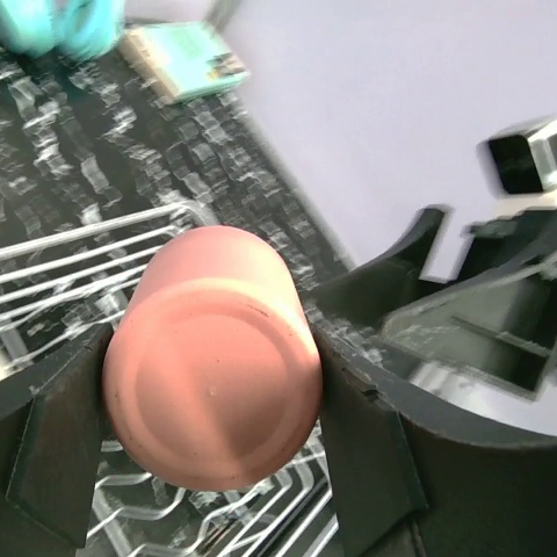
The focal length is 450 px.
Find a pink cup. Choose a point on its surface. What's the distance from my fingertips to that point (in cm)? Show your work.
Where the fingertips would meet: at (216, 341), depth ≈ 14.9 cm
Pink cup: at (211, 385), depth ≈ 11.9 cm
Ahead = object depth - fingertip depth = 11.9 - 14.9 = -3.0 cm
Right of the fingertips ≈ -0.1 cm
Down from the fingertips ≈ 0.8 cm
Straight-line distance = sqrt(ahead^2 + right^2 + down^2) = sqrt((-3.0)^2 + (-0.1)^2 + 0.8^2) = 3.1 cm
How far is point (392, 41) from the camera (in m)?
0.678
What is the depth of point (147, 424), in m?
0.121
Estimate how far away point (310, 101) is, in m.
0.795
